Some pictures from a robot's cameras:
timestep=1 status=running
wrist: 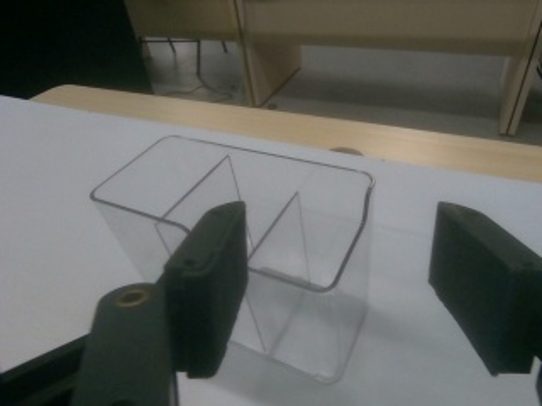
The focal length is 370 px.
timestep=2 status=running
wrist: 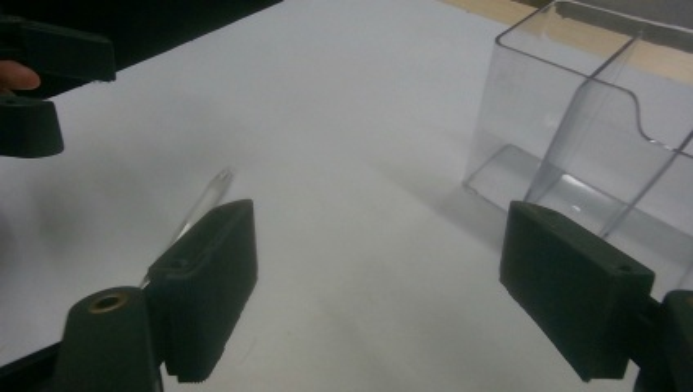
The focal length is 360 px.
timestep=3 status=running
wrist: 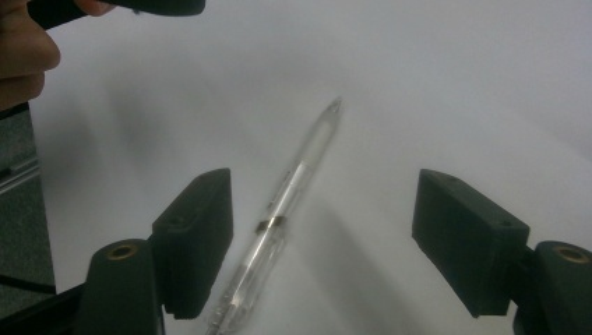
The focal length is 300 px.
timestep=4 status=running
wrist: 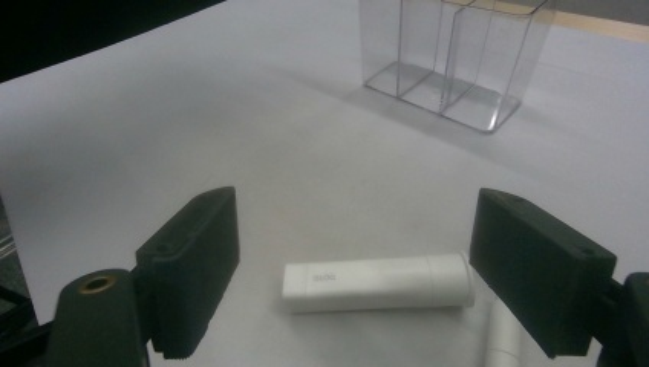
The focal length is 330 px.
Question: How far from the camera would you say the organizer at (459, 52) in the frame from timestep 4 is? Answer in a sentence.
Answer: From where the picture was taken, the organizer at (459, 52) in the frame from timestep 4 is about 22.3 centimeters away.

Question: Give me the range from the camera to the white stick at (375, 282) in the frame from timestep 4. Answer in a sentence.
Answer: The photo places the white stick at (375, 282) in the frame from timestep 4 at a depth of 15.4 centimeters.

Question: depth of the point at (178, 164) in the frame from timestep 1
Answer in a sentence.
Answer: The z-distance from the camera to the point at (178, 164) in the frame from timestep 1 is 23.0 centimeters.

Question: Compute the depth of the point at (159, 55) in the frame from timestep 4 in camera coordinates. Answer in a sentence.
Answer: The point at (159, 55) in the frame from timestep 4 has a depth from the camera of 40.9 centimeters.

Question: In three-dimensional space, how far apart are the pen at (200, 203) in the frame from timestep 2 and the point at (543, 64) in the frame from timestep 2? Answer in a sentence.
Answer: The distance separating the pen at (200, 203) in the frame from timestep 2 and the point at (543, 64) in the frame from timestep 2 is roughly 22.1 centimeters.

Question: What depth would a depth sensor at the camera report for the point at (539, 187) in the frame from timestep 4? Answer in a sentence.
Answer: The estimated depth of the point at (539, 187) in the frame from timestep 4 from the camera is 21.0 centimeters.

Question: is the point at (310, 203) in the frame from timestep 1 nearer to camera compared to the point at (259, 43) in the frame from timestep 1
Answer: yes

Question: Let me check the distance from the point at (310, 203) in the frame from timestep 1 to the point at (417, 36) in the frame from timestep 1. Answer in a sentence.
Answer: distance from the point at (310, 203) in the frame from timestep 1 to the point at (417, 36) in the frame from timestep 1 is roughly 153.6 centimeters

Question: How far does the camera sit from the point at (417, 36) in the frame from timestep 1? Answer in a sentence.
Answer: The point at (417, 36) in the frame from timestep 1 sits 145.2 centimeters from the camera.

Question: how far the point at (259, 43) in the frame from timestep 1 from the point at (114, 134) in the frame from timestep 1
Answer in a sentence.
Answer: The actual distance between the point at (259, 43) in the frame from timestep 1 and the point at (114, 134) in the frame from timestep 1 is close to 154.6 centimeters.

